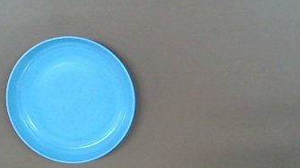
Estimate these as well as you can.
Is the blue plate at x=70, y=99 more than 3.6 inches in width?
Yes
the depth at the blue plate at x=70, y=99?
54.6 centimeters
